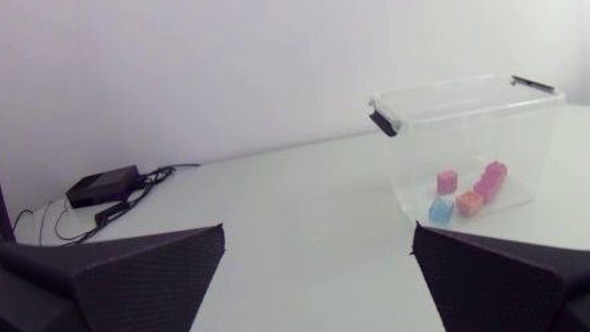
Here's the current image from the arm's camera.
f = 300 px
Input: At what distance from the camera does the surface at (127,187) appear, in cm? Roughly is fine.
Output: 74 cm
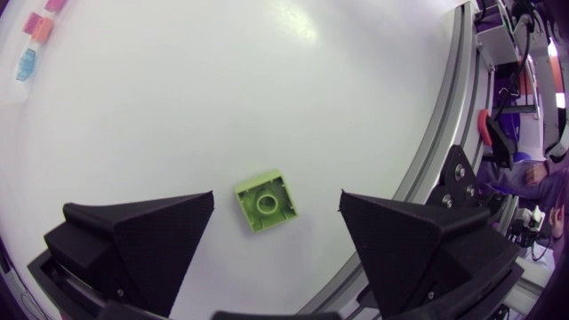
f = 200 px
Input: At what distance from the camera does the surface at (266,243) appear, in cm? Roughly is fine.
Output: 14 cm
